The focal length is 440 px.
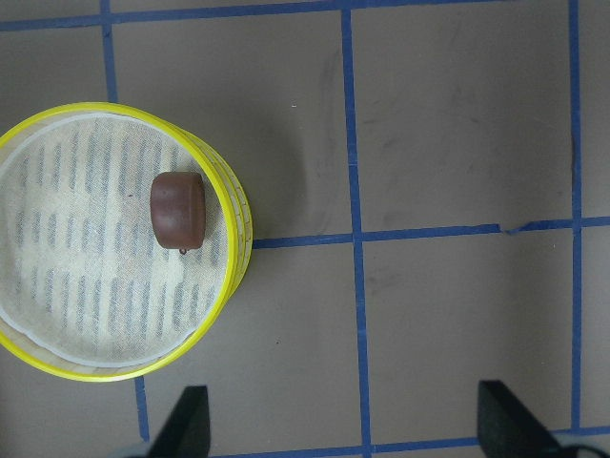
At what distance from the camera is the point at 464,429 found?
0.49 m

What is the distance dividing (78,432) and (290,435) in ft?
0.76

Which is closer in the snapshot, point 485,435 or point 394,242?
point 485,435

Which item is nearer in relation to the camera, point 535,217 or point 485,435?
point 485,435

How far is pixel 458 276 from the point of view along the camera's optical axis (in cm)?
47.6

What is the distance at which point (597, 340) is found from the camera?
48.7 cm

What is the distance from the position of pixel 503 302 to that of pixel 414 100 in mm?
238

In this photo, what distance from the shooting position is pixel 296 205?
0.46m

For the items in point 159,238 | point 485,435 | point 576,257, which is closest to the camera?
point 485,435

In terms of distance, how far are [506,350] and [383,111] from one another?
0.29 meters

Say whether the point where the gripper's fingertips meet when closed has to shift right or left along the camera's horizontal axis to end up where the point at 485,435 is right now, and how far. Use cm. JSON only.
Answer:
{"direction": "right", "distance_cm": 4.5}

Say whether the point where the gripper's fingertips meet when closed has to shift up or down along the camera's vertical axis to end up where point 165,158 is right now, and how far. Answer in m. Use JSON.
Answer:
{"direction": "up", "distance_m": 0.117}

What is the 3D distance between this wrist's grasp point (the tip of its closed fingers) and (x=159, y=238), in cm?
23.7

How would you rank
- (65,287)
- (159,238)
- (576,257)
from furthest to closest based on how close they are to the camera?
(576,257)
(65,287)
(159,238)

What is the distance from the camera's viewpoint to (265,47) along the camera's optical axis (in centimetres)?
44.9

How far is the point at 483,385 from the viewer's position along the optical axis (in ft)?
0.46

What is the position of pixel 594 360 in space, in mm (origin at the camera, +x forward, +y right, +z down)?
(489, 316, 149)

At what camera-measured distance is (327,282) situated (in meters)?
0.47

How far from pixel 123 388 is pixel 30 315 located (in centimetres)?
15.1

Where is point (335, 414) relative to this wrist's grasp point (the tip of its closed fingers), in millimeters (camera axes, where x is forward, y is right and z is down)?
(327, 17, 148)

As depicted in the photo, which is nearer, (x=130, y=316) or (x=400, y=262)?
(x=130, y=316)

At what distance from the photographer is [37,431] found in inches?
18.95

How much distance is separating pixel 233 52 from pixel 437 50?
208mm

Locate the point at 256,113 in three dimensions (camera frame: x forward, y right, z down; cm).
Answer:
(45.5, -5.6, -11.7)

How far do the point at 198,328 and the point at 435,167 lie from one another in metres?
0.29

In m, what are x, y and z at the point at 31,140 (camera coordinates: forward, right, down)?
(0.349, -0.222, -0.068)

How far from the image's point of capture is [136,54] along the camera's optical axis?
44.7cm
